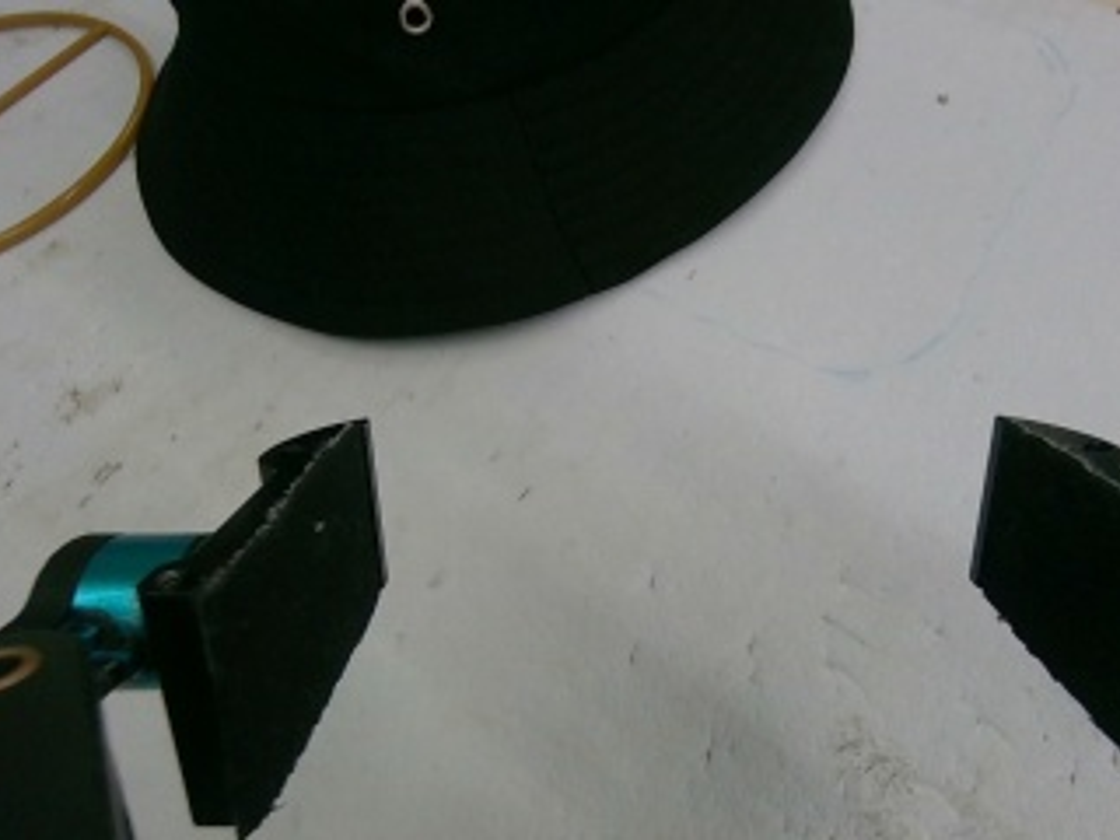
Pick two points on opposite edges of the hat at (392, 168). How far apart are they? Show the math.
Real size ≈ 22.6 cm
Edges: (138, 168), (778, 168)
Apparent size = 778 - 138 = 640 px
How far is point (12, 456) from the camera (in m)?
0.227
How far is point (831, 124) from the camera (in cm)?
26.1
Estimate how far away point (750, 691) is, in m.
0.173
